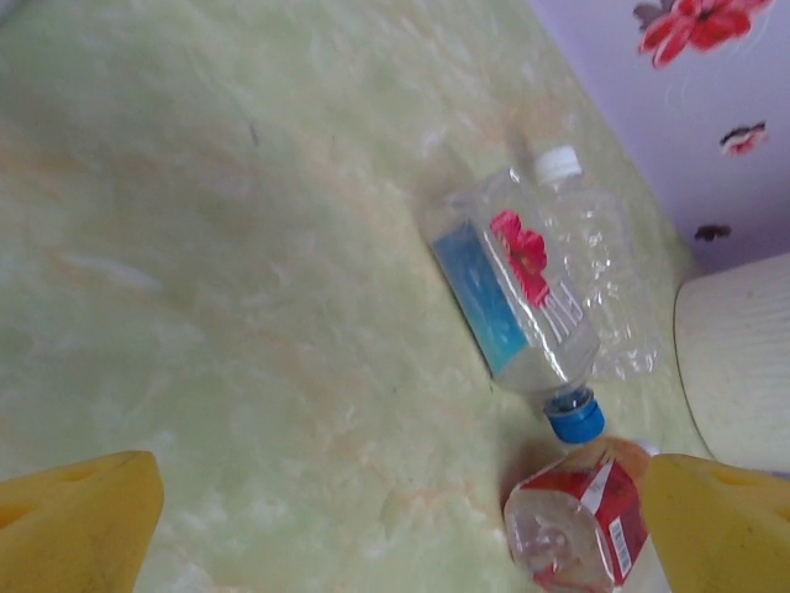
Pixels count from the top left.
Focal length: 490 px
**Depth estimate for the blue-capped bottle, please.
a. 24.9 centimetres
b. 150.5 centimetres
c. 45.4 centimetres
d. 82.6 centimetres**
a

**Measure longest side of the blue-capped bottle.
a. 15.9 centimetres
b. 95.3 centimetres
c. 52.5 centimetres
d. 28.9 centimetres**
a

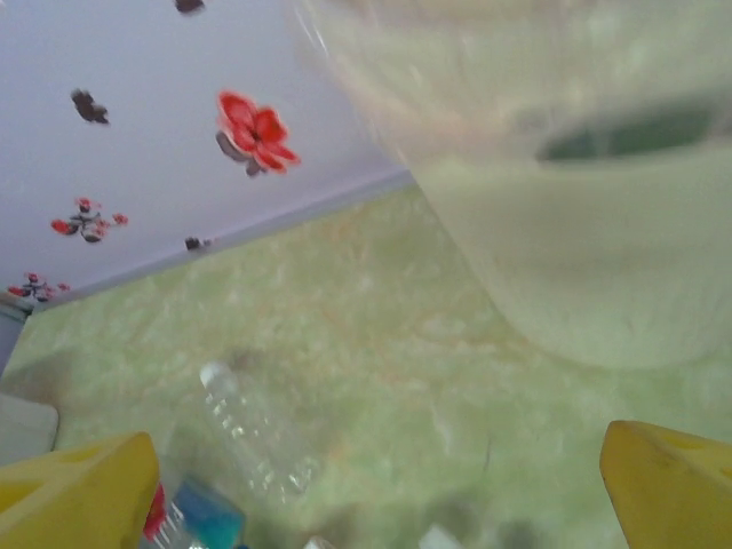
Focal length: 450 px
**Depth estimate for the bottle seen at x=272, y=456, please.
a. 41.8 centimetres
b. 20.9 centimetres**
a

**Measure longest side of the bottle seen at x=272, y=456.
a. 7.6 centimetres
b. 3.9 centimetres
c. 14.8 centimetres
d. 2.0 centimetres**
c

